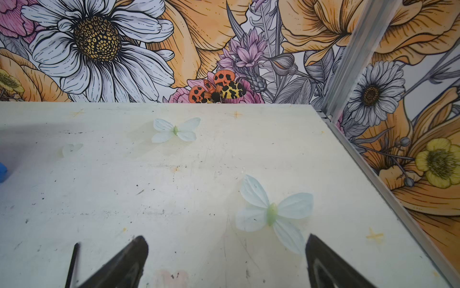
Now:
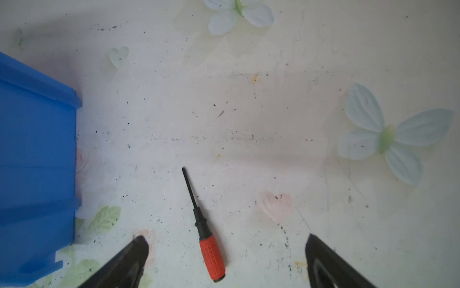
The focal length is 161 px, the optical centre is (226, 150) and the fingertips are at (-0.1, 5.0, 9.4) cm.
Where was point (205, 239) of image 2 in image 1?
out of view
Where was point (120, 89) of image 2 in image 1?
[56, 170]
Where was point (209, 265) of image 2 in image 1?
out of view
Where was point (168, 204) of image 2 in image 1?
out of view
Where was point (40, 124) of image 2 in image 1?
out of view
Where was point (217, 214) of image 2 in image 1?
out of view
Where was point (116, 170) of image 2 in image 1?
out of view
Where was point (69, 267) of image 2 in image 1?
out of view
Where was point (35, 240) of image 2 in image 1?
out of view
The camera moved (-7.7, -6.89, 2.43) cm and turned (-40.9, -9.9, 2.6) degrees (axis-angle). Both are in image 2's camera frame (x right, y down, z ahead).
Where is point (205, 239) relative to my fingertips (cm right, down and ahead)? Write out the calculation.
Same point in image 1: out of view, so can't triangulate
Depth ≈ 18.1 cm
Right of the camera ≈ -2.3 cm
Down from the camera ≈ 9.4 cm
Offset = (right, down, depth) − fingertips = (-2.3, 9.4, 18.1) − (-0.1, 5.0, 9.4) = (-2.2, 4.4, 8.7) cm
Is that point where the fingertips would close? no
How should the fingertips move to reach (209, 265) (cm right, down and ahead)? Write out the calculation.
Same point in image 1: out of view, so can't triangulate
Depth ≈ 17.4 cm
Right of the camera ≈ -1.7 cm
Down from the camera ≈ 11.6 cm
Offset = (right, down, depth) − fingertips = (-1.7, 11.6, 17.4) − (-0.1, 5.0, 9.4) = (-1.6, 6.6, 8.0) cm
Is that point where the fingertips would close? no
